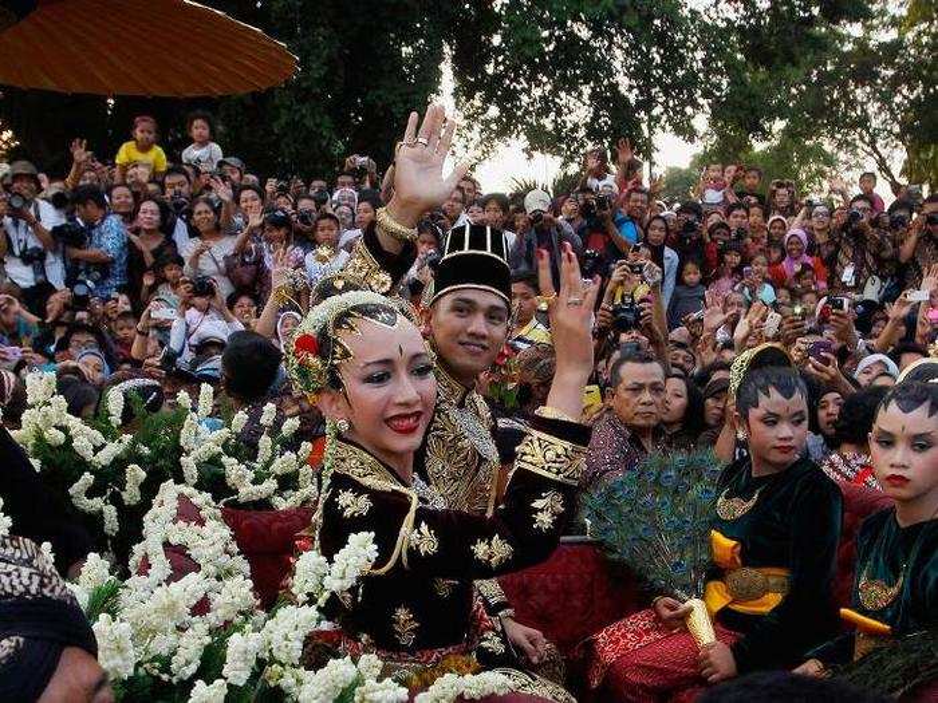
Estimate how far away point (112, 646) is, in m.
2.10
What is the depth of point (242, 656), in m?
2.16
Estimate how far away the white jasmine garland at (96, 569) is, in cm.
245.3
